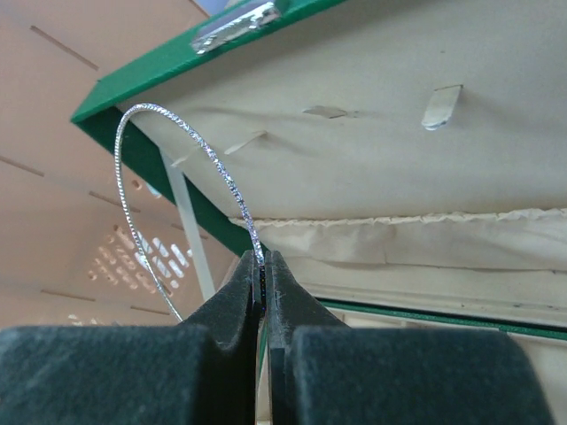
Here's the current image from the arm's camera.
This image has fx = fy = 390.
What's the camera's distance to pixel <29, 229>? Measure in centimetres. Its depth is about 25.3 cm.
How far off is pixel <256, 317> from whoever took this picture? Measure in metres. It's roughly 0.085 m from the lens.
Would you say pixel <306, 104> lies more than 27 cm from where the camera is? No.
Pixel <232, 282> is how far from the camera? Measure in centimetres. Close to 10.8 cm.
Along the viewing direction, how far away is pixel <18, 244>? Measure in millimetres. Roughly 251 mm.
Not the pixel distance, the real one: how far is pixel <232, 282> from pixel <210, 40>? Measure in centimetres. About 7.0 cm.
